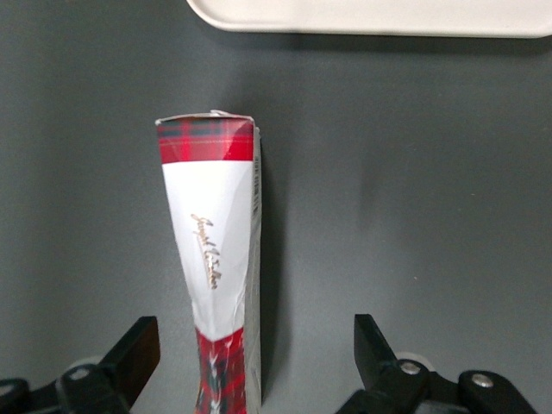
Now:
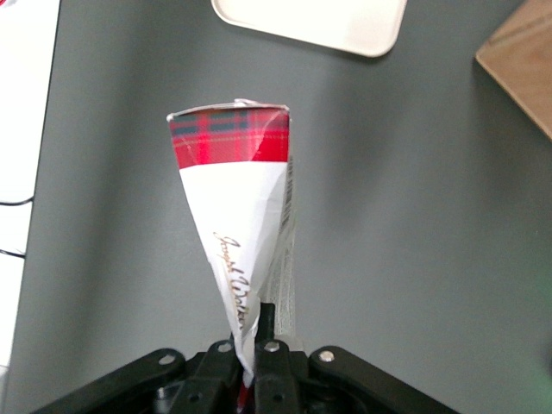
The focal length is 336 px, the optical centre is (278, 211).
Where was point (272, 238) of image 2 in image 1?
moved
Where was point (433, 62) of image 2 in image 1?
out of view
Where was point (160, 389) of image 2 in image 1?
on the gripper
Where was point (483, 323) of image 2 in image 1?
out of view
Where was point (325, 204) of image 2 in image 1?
[485, 354]
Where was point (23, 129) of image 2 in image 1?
out of view
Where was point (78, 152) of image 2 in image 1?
out of view
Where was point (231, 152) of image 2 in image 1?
moved
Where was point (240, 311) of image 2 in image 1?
moved
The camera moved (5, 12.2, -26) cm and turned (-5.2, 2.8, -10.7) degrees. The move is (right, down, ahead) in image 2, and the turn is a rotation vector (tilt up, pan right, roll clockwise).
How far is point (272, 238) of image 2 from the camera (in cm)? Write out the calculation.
In image 1: it moved, so can't triangulate
Depth ≈ 11.5 cm
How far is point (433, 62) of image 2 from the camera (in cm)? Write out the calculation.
In image 1: out of view, so can't triangulate
Depth ≈ 48.3 cm
